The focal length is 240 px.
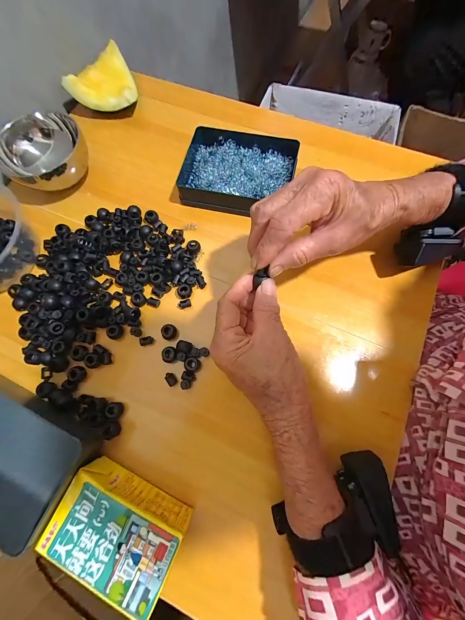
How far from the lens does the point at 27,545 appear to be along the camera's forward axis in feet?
0.628

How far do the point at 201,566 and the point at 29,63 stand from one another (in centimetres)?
65.6

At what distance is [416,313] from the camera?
0.942ft

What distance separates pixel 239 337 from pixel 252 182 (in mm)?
234

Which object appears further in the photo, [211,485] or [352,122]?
[352,122]

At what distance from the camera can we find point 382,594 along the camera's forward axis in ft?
0.520

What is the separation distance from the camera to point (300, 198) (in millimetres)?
179

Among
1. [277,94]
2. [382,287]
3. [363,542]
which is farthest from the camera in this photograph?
[277,94]

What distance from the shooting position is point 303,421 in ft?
0.598

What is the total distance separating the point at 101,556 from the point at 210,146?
46.5 cm

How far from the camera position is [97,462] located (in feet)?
0.756

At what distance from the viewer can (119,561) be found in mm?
192

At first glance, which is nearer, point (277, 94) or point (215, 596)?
point (215, 596)

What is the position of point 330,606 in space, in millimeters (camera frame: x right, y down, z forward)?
(64, 191, 156)

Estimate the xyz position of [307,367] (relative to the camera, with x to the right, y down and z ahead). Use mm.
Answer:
(84, 64, 268)

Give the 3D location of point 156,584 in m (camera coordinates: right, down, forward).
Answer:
(-0.058, 0.211, 0.185)

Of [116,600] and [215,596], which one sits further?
[215,596]

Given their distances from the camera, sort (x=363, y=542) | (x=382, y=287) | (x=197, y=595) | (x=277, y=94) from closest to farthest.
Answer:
1. (x=363, y=542)
2. (x=197, y=595)
3. (x=382, y=287)
4. (x=277, y=94)

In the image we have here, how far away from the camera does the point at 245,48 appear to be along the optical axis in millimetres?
1097

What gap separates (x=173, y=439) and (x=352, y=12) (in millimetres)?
1253

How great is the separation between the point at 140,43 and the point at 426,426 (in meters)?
0.825

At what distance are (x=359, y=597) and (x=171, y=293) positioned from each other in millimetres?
298

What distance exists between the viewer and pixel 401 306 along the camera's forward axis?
0.936 feet
